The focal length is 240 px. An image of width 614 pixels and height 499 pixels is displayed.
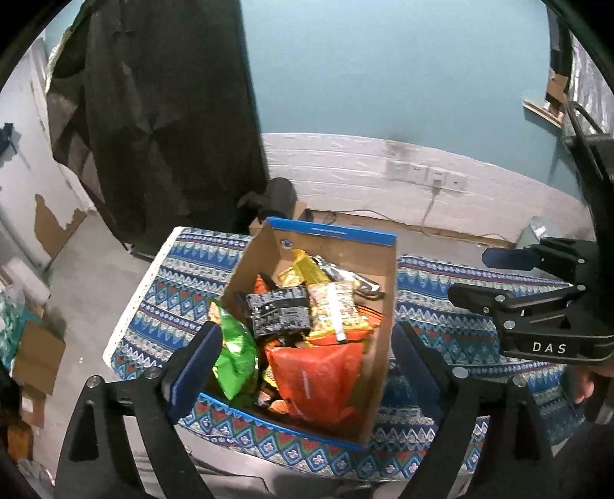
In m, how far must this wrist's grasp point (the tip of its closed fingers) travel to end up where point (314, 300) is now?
0.172

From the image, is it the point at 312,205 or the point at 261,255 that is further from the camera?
the point at 312,205

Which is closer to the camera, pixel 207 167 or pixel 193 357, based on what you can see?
pixel 193 357

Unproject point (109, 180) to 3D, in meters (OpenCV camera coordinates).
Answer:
(-0.539, -0.217, 0.454)

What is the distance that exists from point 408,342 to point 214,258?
1.550 ft

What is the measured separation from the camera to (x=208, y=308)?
0.436m

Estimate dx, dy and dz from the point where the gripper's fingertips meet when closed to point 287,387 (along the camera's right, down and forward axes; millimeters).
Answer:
(-20, 109, 105)

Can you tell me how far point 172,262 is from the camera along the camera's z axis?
0.494 m

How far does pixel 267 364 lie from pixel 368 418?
0.143m

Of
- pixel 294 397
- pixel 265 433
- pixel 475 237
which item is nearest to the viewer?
pixel 294 397

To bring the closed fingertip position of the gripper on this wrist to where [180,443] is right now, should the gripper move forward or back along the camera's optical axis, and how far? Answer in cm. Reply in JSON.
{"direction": "back", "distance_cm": 8.6}

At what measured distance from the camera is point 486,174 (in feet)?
2.280

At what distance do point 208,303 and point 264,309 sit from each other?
0.203 metres

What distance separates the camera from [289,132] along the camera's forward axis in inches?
32.44

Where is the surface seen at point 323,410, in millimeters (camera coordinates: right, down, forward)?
(20, 171, 225)

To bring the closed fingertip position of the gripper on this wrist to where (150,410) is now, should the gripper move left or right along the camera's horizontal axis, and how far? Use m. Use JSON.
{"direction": "left", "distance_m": 0.050}

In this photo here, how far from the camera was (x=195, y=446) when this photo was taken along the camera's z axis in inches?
20.44

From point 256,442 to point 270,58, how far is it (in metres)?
1.022

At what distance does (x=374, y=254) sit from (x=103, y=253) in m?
1.606

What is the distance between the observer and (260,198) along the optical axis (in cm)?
88.6

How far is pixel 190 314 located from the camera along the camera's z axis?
1.399ft

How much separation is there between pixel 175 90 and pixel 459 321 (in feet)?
2.616

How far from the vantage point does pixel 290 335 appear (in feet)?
0.952

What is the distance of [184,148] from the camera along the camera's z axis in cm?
49.7

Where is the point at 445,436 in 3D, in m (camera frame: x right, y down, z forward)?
(0.040, 0.051, 0.044)

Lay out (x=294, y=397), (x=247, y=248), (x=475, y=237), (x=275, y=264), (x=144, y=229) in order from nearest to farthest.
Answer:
(x=294, y=397)
(x=247, y=248)
(x=275, y=264)
(x=144, y=229)
(x=475, y=237)

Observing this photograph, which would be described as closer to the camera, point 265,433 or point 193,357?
point 193,357
